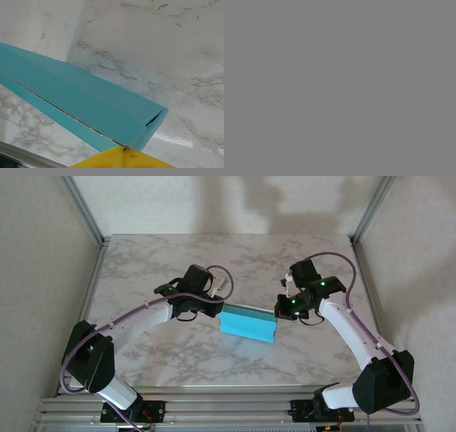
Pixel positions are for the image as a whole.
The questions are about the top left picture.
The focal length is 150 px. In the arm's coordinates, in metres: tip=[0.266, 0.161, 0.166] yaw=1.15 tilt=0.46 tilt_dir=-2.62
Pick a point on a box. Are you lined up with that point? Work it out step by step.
Box: at (83, 98)
Going straight down, the gripper lands at: (161, 103)
Error right in the picture ~ -0.042 m
Error up in the picture ~ 0.028 m
Picture right, in the arm's axes = (cos(yaw), sin(yaw)) = (cos(1.15), sin(1.15)) = (0.408, 0.913)
Picture up, in the arm's axes = (-sin(yaw), cos(yaw)) = (-0.913, 0.408)
Move = error right * picture right + error up * picture up = -0.042 * (0.408, 0.913) + 0.028 * (-0.913, 0.408) = (-0.043, -0.027) m
New position = tip + move = (0.266, 0.161) + (-0.043, -0.027) = (0.223, 0.134) m
Length of the move = sqrt((-0.043)**2 + (-0.027)**2) = 0.051 m
Lined up (within 0.02 m)? 0.051 >= 0.02, so no
